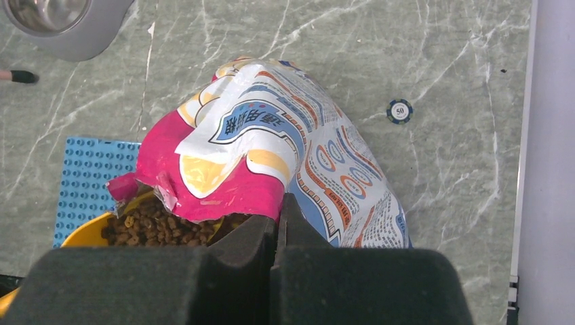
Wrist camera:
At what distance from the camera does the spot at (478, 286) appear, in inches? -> Roughly 17.4in
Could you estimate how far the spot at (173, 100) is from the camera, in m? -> Roughly 0.468m
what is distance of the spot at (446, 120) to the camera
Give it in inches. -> Roughly 18.0in
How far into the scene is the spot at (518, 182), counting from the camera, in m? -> Roughly 0.451m
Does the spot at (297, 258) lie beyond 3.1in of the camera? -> No
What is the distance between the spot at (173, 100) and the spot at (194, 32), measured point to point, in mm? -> Roughly 116mm
